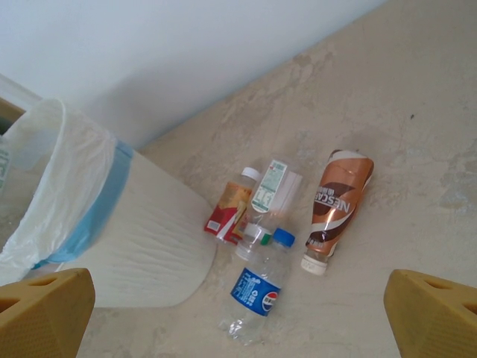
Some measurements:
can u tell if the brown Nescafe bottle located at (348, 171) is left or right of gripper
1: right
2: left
1
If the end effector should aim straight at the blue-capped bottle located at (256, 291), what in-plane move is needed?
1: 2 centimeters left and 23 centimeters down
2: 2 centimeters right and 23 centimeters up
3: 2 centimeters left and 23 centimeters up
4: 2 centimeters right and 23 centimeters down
4
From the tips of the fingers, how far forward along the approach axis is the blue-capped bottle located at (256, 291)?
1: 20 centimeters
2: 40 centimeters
1
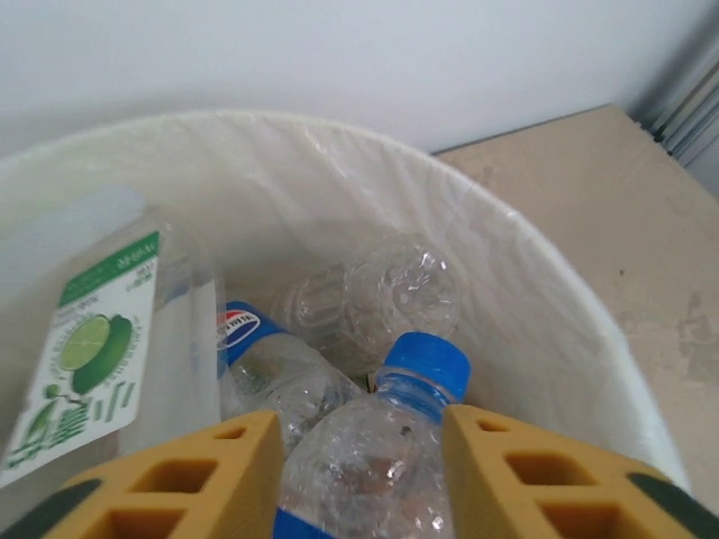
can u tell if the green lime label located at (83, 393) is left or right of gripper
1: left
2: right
1
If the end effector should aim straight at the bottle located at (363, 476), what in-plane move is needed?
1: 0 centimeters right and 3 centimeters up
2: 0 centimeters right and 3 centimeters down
2
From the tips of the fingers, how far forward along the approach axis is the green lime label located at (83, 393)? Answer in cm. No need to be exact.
4 centimeters
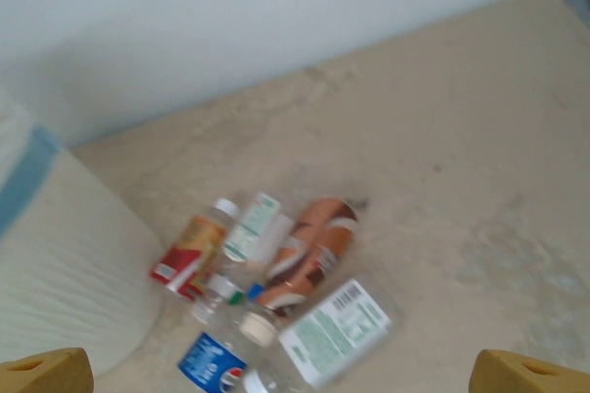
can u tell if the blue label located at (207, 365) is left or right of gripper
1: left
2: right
1
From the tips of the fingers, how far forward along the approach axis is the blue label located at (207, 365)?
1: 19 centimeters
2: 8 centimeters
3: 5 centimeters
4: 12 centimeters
1
